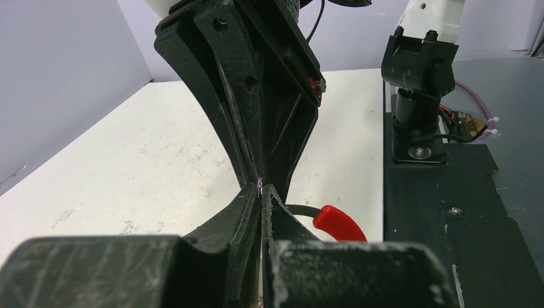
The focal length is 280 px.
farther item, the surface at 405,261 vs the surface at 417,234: The surface at 417,234
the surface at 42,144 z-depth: 642 millimetres
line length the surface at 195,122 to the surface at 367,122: 362 millimetres
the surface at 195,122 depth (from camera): 618 millimetres
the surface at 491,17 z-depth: 581 millimetres
